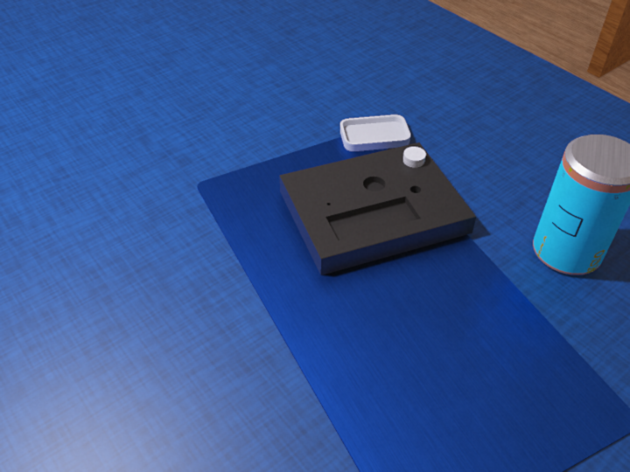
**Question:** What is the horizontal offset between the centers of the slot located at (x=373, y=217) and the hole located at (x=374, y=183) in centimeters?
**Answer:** 5.0

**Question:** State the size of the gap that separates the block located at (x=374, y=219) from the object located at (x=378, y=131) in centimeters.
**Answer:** 2.4

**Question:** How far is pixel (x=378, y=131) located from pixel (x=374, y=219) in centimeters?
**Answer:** 16.3

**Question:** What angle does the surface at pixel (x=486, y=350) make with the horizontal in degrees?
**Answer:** 0

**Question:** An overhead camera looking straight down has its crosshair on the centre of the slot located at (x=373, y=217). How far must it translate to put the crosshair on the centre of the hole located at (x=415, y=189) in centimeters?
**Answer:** 6.2

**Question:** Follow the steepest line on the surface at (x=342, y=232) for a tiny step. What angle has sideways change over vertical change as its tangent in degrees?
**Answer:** 90

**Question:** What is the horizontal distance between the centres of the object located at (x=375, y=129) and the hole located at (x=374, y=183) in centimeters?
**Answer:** 11.1

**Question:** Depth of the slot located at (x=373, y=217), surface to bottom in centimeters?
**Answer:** 0.8

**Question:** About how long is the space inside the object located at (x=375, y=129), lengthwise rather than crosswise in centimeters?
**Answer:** 7.2

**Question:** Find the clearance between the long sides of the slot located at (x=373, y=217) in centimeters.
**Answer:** 3.4

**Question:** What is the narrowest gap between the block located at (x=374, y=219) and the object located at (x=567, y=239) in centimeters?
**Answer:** 5.9

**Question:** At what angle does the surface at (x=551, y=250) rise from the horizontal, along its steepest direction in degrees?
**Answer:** 90

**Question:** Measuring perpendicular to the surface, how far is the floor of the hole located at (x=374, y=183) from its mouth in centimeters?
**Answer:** 0.8

